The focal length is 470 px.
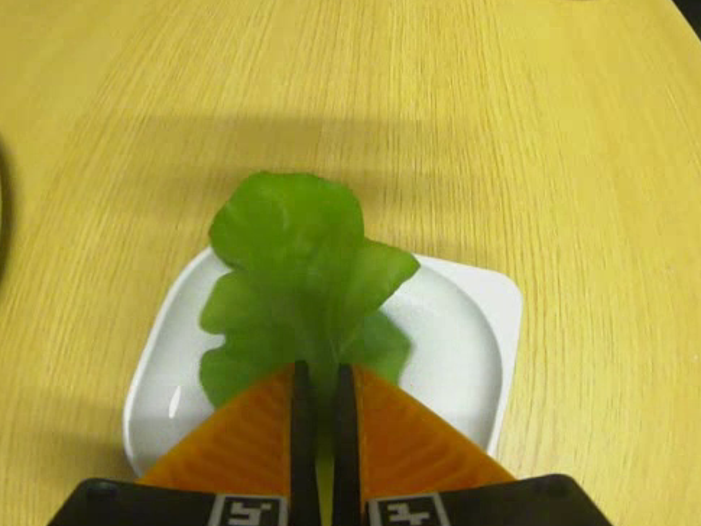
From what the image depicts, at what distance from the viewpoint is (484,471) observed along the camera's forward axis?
9.4 centimetres

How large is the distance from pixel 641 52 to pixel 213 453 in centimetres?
38.1

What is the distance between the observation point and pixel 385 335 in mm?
178

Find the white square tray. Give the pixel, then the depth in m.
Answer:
(470, 341), 0.189 m

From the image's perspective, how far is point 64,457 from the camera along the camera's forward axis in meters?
0.160

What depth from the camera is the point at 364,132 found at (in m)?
0.231

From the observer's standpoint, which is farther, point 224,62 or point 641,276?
point 224,62

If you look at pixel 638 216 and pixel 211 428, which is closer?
pixel 211 428

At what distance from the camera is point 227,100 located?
23.4 cm

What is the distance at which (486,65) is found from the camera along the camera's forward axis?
0.256 metres

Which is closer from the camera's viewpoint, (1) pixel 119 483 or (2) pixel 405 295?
(1) pixel 119 483

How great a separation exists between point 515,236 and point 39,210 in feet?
0.770

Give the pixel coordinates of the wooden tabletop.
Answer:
(318, 67)

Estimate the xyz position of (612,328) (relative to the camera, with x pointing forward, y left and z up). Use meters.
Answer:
(0.198, -0.122, -0.040)

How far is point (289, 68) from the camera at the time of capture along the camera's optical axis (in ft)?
0.807

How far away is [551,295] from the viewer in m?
0.203

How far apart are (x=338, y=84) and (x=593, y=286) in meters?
0.180

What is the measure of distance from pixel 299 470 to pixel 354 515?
19 millimetres

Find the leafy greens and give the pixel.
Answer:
[302, 269]

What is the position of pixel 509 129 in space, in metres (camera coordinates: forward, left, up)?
(0.238, -0.087, 0.080)
